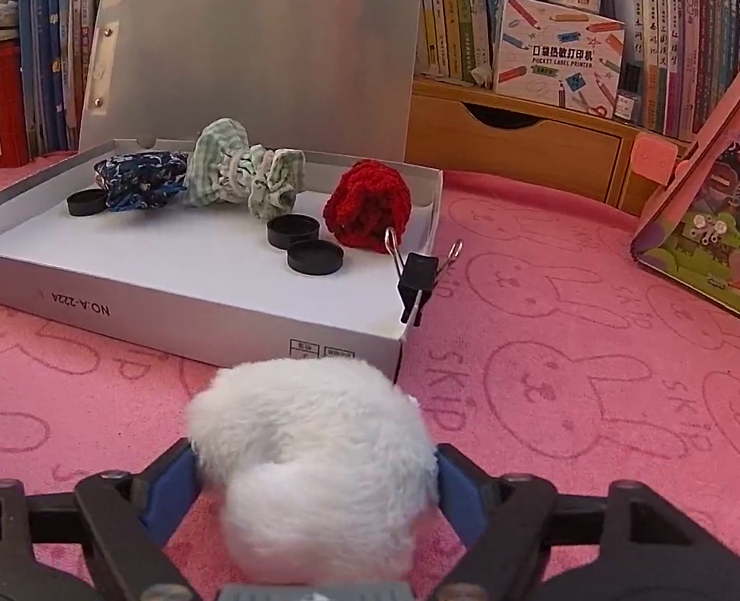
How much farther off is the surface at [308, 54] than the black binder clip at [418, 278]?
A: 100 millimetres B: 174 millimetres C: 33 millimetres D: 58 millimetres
B

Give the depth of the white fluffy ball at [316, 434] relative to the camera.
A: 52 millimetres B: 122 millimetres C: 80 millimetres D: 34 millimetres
B

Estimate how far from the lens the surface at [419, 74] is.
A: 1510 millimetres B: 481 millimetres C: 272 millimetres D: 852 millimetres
B

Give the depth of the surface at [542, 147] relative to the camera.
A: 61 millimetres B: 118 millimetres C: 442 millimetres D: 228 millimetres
C

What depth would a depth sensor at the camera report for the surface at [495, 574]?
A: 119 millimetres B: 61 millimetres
B

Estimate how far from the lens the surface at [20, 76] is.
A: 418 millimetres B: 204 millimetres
A

